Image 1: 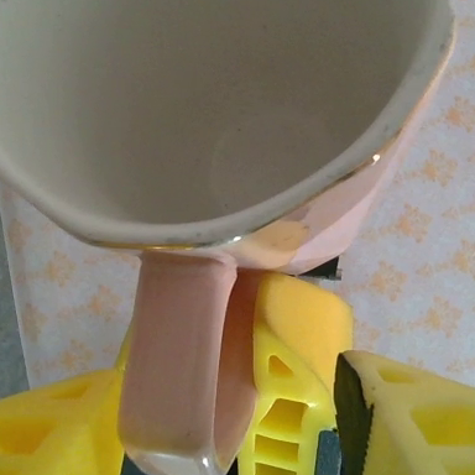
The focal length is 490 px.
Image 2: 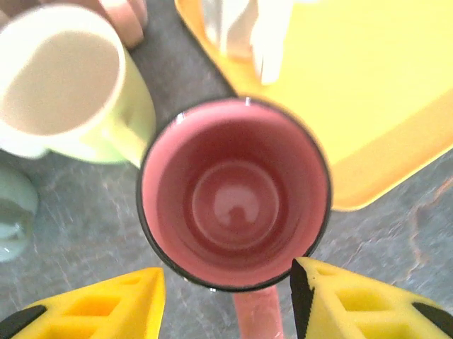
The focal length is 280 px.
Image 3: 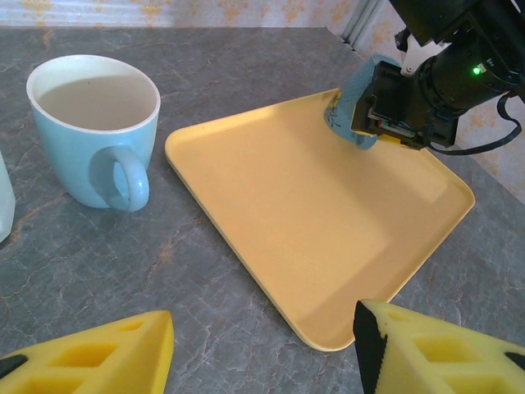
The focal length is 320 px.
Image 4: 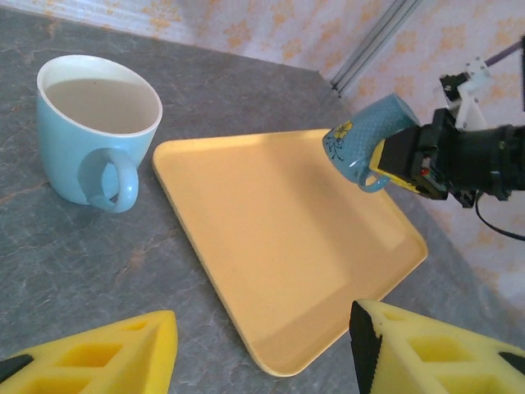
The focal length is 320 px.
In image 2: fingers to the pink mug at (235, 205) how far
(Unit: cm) around 12.4 cm
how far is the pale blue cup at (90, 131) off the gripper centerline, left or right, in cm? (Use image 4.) left by 11.0 cm
